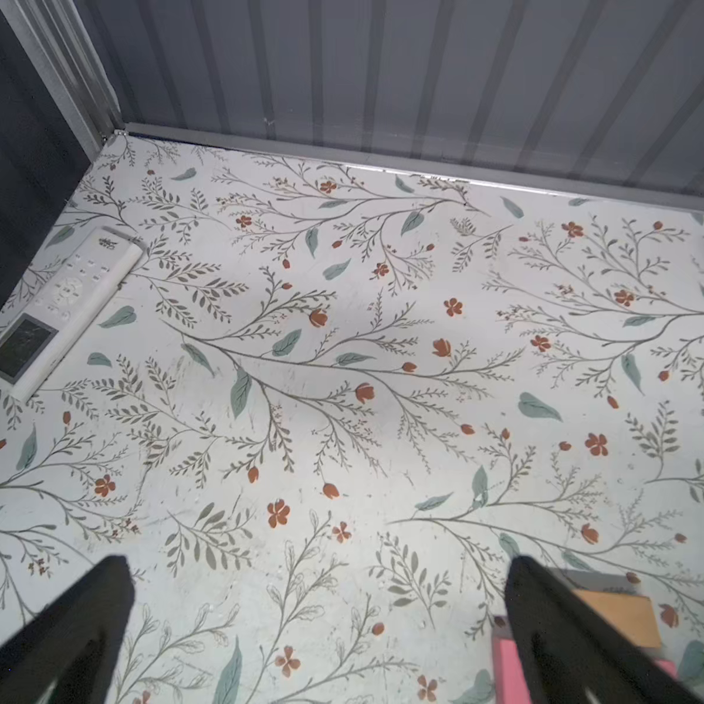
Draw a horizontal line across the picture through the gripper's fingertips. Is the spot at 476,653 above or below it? In the picture, the spot at 476,653 is below the gripper's fingertips.
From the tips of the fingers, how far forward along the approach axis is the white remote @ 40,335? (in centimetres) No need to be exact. Moving straight along its axis, the tool tip reaches the level of the white remote @ 40,335 after 23 centimetres.
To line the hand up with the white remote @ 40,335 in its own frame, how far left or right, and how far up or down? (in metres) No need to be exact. To line the gripper up with the white remote @ 40,335 in its own frame, it should move 0.22 metres to the left and 0.05 metres down.
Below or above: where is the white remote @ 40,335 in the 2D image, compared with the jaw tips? In the 2D image, the white remote @ 40,335 is above the jaw tips.
